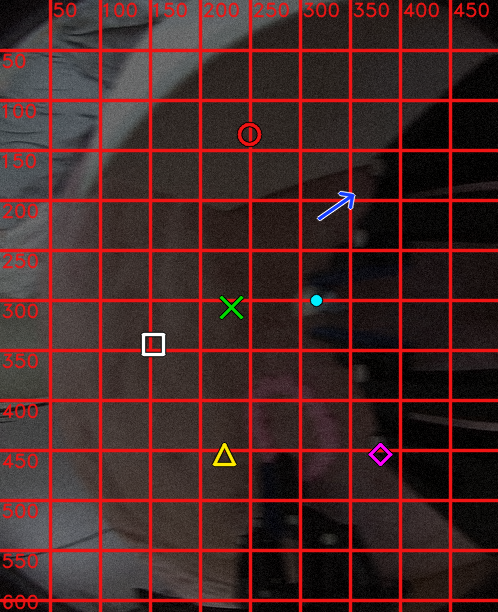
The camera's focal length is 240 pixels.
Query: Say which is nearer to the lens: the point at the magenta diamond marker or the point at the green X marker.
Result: The point at the magenta diamond marker
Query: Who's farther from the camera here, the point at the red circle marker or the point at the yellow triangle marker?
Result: The point at the yellow triangle marker
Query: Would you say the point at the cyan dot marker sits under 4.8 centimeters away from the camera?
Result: No
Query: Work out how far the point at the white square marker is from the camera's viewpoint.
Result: 19.5 centimeters
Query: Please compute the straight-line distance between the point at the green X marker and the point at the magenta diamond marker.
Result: 11.6 centimeters
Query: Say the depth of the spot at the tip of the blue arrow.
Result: 10.6 centimeters
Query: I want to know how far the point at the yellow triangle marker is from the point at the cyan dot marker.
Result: 13.2 centimeters
